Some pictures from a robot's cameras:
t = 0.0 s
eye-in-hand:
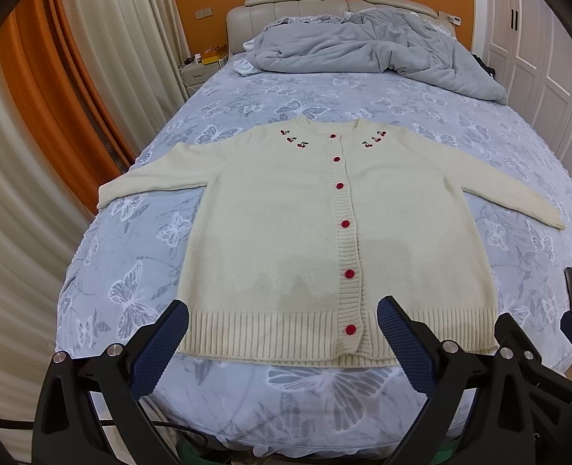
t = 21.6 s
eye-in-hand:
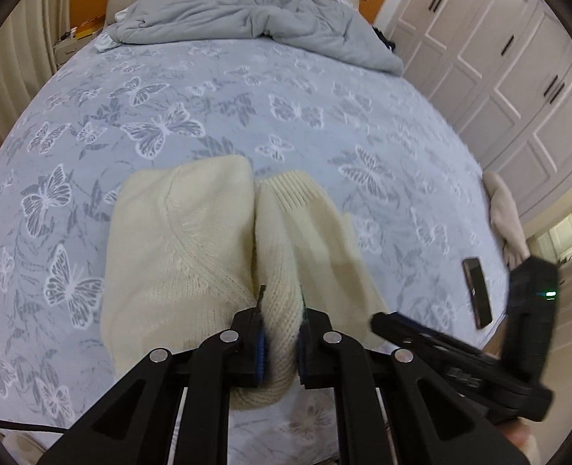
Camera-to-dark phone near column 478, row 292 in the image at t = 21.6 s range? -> Depth: 14.8 in.
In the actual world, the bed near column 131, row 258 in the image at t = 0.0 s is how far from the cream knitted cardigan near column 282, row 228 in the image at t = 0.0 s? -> approx 11.6 in
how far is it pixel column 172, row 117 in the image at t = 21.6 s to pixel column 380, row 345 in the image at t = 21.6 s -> Best guess: 20.8 in.
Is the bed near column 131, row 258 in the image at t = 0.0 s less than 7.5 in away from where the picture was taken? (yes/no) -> no
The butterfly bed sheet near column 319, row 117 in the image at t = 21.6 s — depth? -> Approximately 19.5 in.
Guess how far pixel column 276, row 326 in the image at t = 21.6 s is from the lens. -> Its depth is about 3.7 in.
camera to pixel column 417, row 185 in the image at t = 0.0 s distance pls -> 15.6 in.
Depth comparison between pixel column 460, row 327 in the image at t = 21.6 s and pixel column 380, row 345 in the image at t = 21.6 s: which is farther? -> Pixel column 460, row 327 in the image at t = 21.6 s is deeper.
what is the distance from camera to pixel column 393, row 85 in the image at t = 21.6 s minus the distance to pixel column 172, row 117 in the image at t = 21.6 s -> It's 18.7 in farther away.
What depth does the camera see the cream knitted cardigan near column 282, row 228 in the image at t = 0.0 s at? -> It's roughly 14.9 in from the lens.
